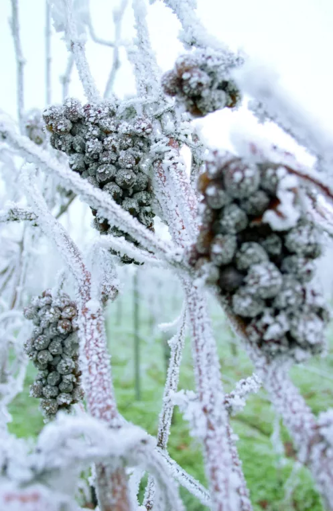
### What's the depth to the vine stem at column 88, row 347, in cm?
38.4 cm

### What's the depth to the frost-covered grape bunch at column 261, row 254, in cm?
33.3 cm

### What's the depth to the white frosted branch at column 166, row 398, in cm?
49.1 cm

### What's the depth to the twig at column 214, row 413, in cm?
35.4 cm

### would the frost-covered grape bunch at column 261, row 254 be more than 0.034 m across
Yes

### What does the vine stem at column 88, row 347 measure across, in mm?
16 mm

